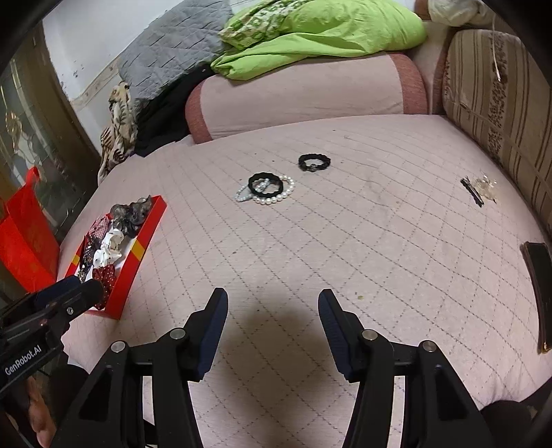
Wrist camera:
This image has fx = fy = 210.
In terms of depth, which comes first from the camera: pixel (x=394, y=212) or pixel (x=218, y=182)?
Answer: pixel (x=394, y=212)
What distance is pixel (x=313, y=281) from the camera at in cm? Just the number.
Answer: 22.2
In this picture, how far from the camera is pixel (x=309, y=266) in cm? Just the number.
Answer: 23.5
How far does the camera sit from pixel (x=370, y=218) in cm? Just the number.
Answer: 25.5
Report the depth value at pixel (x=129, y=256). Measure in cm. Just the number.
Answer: 28.5
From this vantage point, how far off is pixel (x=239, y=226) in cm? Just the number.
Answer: 30.9
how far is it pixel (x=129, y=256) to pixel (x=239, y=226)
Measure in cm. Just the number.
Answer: 19.1
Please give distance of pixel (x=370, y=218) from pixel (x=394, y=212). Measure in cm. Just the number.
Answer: 3.7
